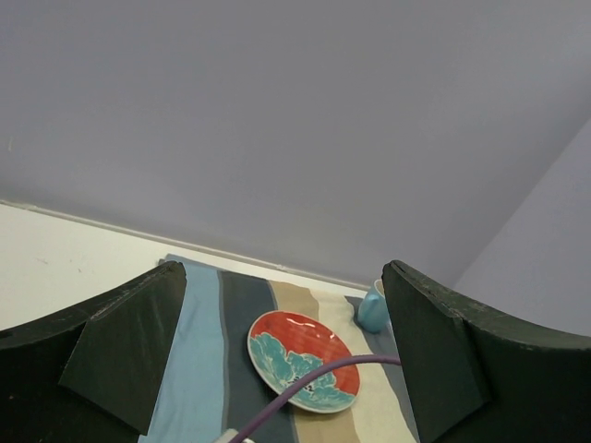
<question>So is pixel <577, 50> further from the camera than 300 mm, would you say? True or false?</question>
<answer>True.</answer>
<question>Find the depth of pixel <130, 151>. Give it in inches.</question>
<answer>26.9 in.</answer>
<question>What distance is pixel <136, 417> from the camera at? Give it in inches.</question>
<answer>4.2 in.</answer>
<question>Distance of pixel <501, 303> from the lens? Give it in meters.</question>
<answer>0.957 m.</answer>
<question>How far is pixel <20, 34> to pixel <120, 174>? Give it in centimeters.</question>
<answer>25.9 cm.</answer>
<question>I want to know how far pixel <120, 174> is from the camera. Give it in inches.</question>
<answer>27.7 in.</answer>
